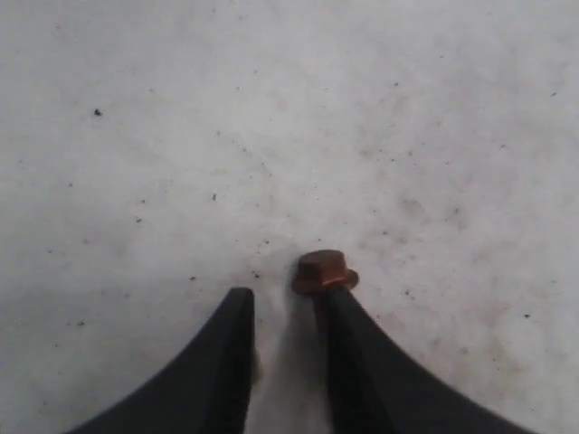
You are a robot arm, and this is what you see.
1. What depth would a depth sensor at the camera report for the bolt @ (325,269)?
0.127 m
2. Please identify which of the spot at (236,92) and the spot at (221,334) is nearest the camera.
the spot at (221,334)
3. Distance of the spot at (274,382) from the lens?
0.137 m
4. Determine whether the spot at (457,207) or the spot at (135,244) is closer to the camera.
the spot at (135,244)
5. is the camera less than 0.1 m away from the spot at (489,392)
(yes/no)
no
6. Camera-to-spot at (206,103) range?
0.133 m
